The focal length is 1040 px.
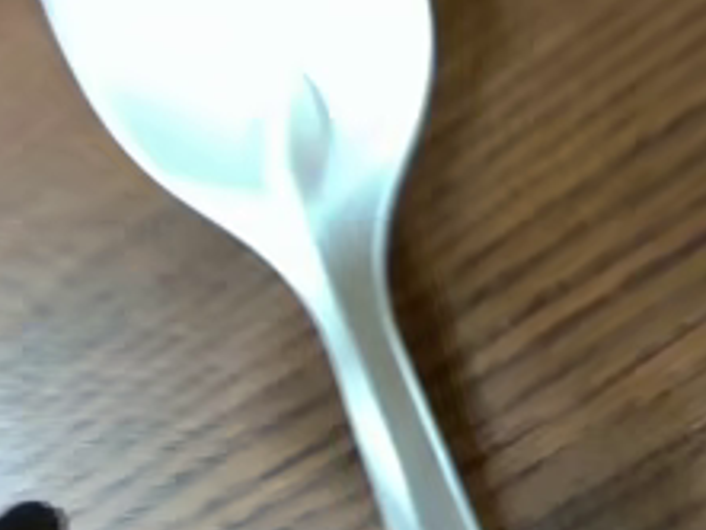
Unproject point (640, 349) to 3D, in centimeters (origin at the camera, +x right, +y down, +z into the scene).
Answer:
(3.1, 0.9, 11.1)

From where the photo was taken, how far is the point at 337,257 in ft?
0.367

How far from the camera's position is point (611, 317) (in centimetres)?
11.1

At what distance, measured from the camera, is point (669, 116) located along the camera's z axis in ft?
0.347

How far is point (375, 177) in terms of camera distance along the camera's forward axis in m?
0.110

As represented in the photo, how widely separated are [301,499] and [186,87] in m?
0.049

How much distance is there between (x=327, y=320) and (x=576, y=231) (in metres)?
0.028

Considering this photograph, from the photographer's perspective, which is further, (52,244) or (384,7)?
(52,244)

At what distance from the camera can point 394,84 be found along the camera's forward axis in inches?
4.18

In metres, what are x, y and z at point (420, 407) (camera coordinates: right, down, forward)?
(0.008, 0.015, 0.116)

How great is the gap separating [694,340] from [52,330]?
0.242 feet

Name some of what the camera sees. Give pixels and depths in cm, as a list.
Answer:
- white spoon (260,55): 11.0 cm

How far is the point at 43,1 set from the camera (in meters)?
0.119

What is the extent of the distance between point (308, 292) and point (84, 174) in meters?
0.031

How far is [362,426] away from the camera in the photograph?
0.380 feet

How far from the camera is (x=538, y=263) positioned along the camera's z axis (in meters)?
0.112
